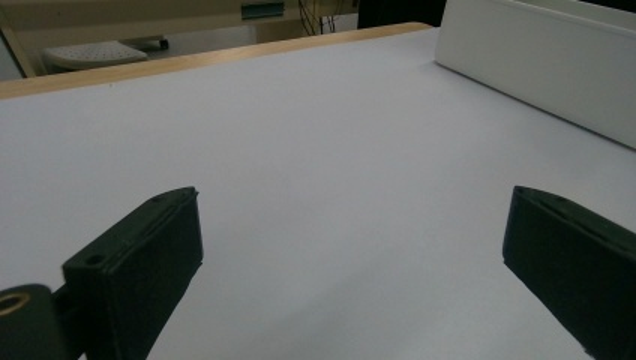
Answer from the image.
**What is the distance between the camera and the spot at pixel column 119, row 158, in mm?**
About 243 millimetres.

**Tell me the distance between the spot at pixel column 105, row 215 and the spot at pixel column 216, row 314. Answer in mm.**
About 102 millimetres.

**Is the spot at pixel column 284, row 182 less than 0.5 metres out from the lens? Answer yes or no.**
Yes.

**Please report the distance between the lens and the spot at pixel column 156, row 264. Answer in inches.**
About 2.7 inches.

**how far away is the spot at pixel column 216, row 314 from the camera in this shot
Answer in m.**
About 0.159 metres.

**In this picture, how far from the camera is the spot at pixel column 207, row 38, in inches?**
About 85.9 inches.

